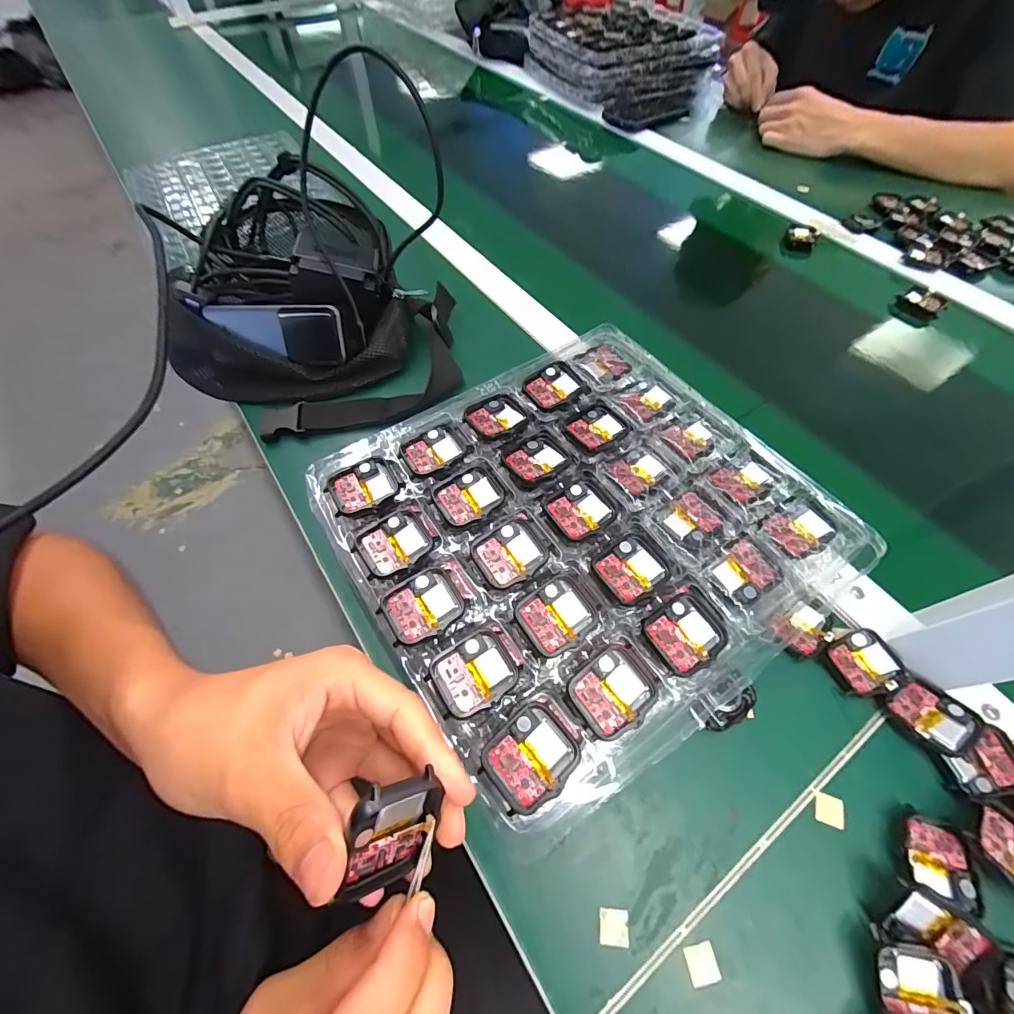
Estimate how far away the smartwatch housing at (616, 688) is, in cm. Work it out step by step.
Endpoints: (588, 664), (635, 722)
Actual span ≈ 4.1 cm
Apparent span = √((635 - 588)² + (722 - 664)²) = 75 px
Focal length ≈ 440 px
Depth = focal length × actual span / apparent span = 440 × 4.1 / 75 = 24.1 cm
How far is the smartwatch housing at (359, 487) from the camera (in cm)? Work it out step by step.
Endpoints: (334, 502), (392, 473)
Actual span ≈ 4.5 cm
Apparent span = √((392 - 334)² + (502 - 473)²) = 65 px
Depth = focal length × actual span / apparent span = 440 × 4.5 / 65 = 30.5 cm
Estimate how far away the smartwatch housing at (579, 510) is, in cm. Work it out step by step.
Endpoints: (563, 489), (598, 530)
Actual span ≈ 3.6 cm
Apparent span = √((598 - 563)² + (530 - 489)²) = 54 px
Depth = focal length × actual span / apparent span = 440 × 3.6 / 54 = 29.3 cm
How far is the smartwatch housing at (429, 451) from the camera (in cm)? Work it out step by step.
Endpoints: (407, 467), (457, 438)
Actual span ≈ 4.2 cm
Apparent span = √((457 - 407)² + (467 - 438)²) = 58 px
Depth = focal length × actual span / apparent span = 440 × 4.2 / 58 = 31.9 cm
